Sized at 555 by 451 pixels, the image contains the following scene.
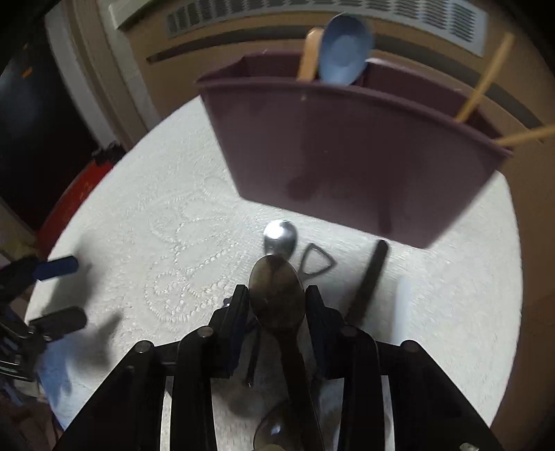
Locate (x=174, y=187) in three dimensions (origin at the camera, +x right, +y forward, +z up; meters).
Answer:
(-0.104, 0.200, 0.049)

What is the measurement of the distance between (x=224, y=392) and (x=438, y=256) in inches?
7.22

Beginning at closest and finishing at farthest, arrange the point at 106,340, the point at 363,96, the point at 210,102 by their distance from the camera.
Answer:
the point at 363,96
the point at 210,102
the point at 106,340

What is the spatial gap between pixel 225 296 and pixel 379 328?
10.5 cm

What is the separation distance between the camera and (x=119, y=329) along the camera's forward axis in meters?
0.13

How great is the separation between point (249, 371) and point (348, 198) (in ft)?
0.41

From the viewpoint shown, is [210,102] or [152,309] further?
[152,309]

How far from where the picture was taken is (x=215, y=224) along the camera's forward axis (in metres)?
0.17

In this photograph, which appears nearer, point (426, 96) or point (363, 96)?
point (363, 96)

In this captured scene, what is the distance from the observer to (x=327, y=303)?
13.1 centimetres

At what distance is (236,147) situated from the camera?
127 millimetres

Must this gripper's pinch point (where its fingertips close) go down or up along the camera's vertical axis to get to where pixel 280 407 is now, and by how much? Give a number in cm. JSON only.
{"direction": "down", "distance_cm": 6.4}

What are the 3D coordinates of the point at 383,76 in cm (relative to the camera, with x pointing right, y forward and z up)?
(7.6, 10.6, 11.3)

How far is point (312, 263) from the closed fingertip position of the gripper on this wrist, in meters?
0.03

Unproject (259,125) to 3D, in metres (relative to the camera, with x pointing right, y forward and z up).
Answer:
(-0.009, 0.105, 0.060)

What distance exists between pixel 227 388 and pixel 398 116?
0.561ft

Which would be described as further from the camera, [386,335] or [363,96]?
[386,335]

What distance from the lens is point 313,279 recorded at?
0.14 meters

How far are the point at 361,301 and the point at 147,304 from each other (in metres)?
0.16

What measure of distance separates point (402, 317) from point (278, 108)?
146 millimetres

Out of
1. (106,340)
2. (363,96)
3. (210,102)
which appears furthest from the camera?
(106,340)

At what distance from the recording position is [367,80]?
0.11 m

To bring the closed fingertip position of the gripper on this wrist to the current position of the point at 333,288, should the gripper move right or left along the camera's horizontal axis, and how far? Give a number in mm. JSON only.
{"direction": "right", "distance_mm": 37}

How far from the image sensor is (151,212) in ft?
0.61

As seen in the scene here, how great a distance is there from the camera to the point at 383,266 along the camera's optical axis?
138mm

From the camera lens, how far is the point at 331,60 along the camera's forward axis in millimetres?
104

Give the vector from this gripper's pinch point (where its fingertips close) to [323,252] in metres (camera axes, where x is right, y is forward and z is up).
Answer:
(0.032, 0.019, 0.024)
